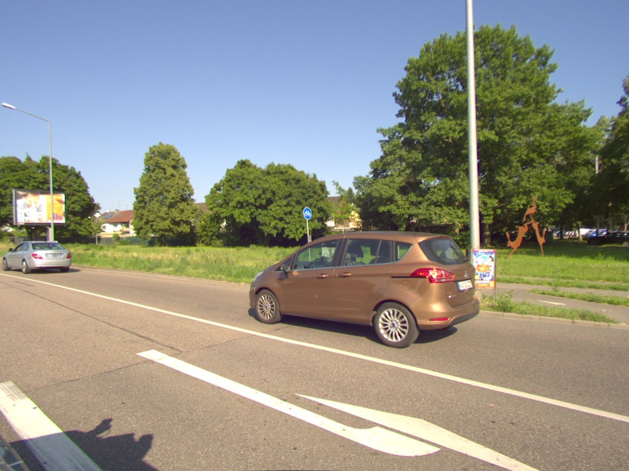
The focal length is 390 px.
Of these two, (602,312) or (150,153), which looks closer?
(602,312)

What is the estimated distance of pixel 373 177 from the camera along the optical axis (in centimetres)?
4231

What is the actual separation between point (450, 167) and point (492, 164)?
682cm

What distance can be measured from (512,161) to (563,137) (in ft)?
16.8

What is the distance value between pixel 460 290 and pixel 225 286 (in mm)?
8730

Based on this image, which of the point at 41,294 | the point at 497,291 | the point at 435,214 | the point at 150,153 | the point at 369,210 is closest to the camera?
the point at 497,291

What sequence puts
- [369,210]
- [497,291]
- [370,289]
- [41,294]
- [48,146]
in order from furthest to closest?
[369,210] → [48,146] → [41,294] → [370,289] → [497,291]

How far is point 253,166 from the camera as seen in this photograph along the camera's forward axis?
46.7 m

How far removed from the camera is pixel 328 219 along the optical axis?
4728cm

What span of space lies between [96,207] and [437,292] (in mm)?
75380

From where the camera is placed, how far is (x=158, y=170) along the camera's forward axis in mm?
55188

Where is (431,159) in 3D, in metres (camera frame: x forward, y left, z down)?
(36.20, -10.55, -6.69)

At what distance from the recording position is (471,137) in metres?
8.90

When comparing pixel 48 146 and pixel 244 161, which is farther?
pixel 244 161

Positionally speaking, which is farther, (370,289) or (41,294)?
(41,294)

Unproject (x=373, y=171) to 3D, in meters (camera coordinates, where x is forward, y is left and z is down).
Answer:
(41.98, -6.20, -6.57)

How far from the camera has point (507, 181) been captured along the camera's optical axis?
3685 cm

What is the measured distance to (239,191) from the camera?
1734 inches

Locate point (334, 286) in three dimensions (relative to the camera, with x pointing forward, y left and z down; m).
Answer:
(5.92, -0.29, 0.74)

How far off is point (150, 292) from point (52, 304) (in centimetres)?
257

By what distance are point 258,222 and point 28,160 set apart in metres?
51.6

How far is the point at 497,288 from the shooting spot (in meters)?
4.56

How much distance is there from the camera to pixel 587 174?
38.7m
